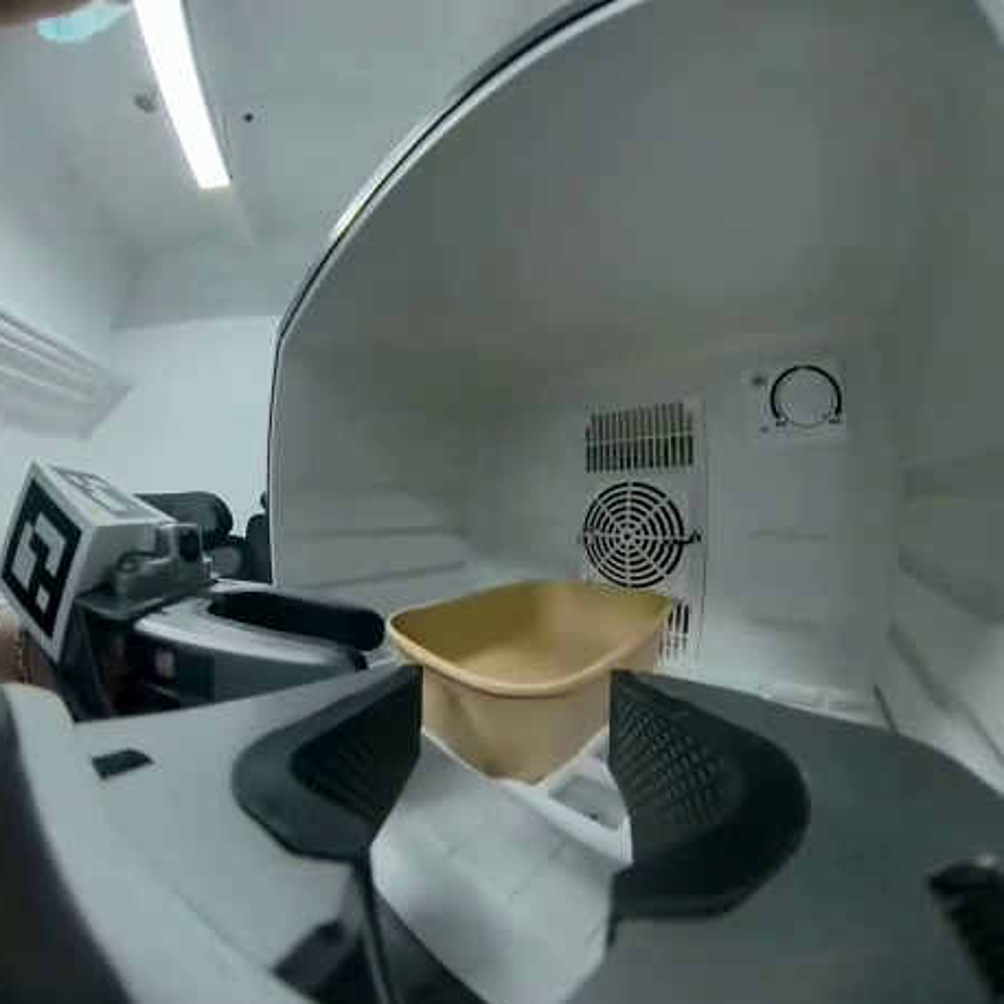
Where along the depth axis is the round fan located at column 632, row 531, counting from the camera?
approx. 24.2 centimeters
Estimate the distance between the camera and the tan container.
approx. 11.1 centimeters
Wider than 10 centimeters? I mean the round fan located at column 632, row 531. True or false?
false
